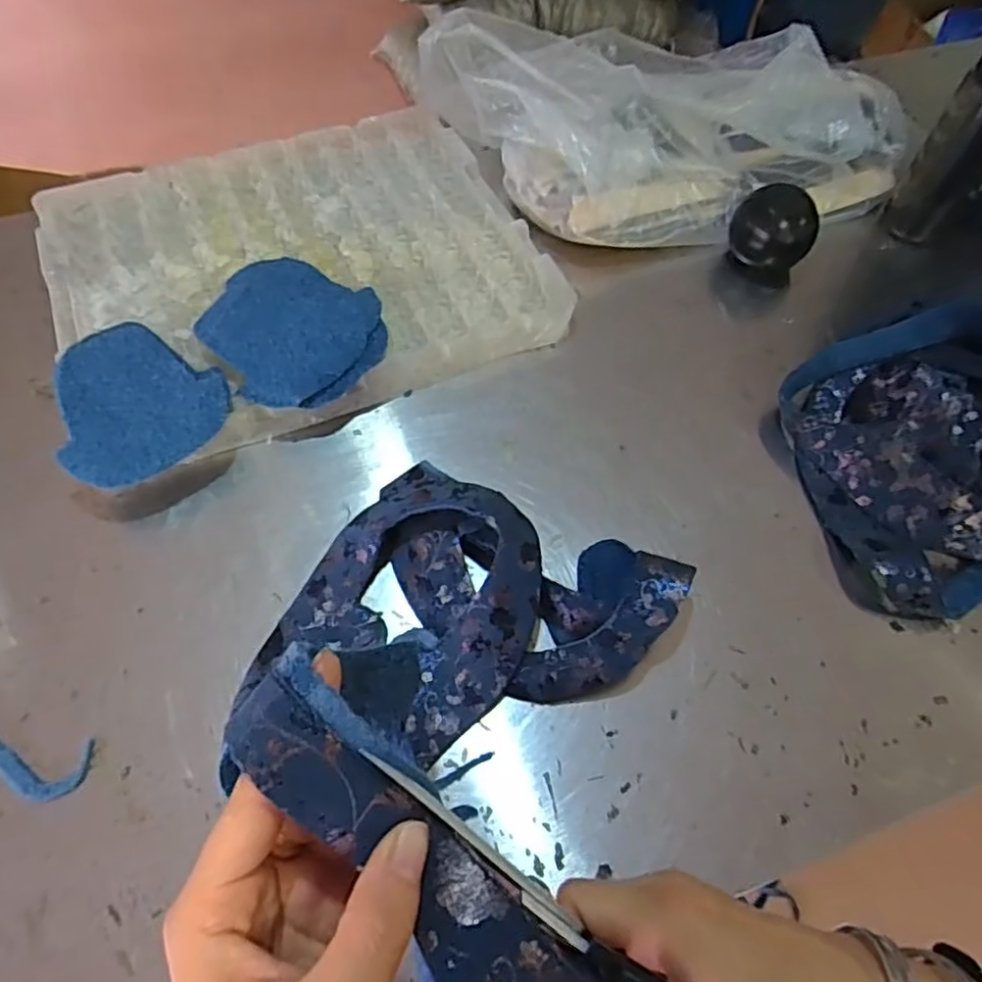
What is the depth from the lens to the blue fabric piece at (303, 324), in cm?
57.1
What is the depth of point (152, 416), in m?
0.52
